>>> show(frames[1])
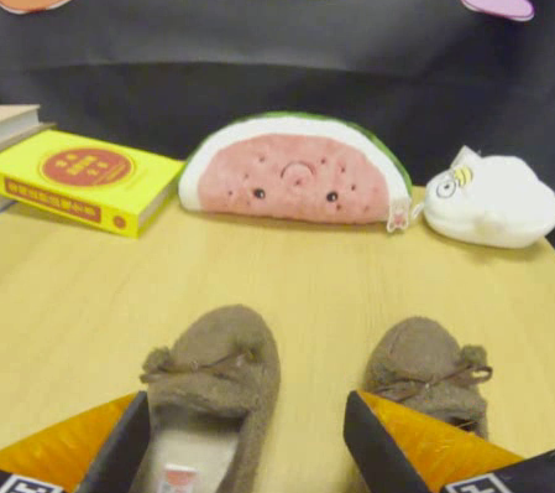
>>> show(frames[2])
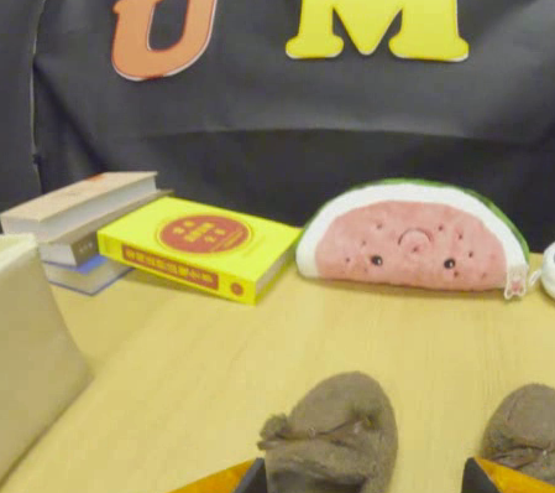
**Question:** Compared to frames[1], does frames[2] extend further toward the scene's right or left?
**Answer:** left

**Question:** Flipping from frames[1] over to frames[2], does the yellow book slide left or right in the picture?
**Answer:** right

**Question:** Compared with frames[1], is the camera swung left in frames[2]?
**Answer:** yes

